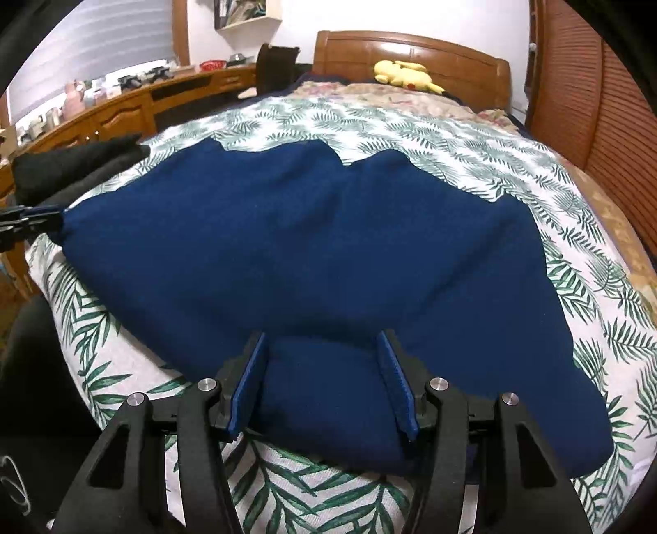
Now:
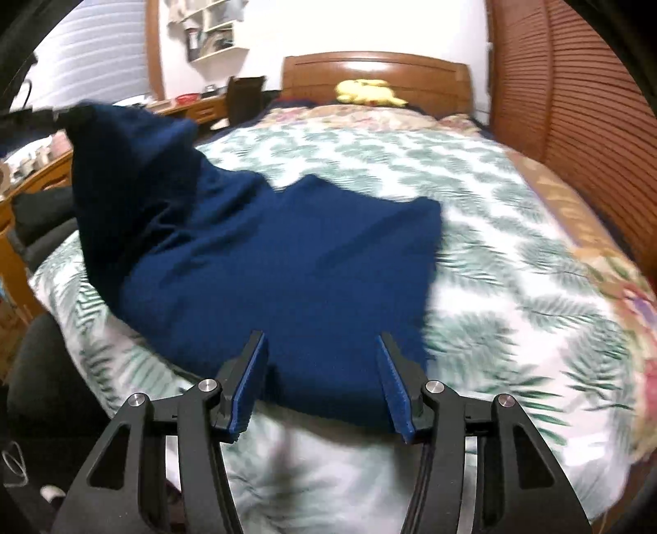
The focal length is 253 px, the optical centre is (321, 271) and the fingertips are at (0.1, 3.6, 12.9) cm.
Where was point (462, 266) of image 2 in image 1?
[555, 282]
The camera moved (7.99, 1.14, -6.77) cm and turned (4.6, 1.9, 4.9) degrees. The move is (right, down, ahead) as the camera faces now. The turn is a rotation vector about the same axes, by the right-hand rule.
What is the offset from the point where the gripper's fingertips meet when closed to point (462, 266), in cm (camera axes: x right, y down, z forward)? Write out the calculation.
Match in image 1: (555, 282)
Lens distortion: too large to triangulate
Depth ≈ 25.4 cm
Right of the camera ≈ 16.0 cm
Down from the camera ≈ -0.6 cm
From the fingertips = (right, down, depth) - fingertips = (16.0, -0.6, 25.4) - (0.1, 3.6, 12.9) = (15.9, -4.2, 12.5) cm
Between the fingers? no
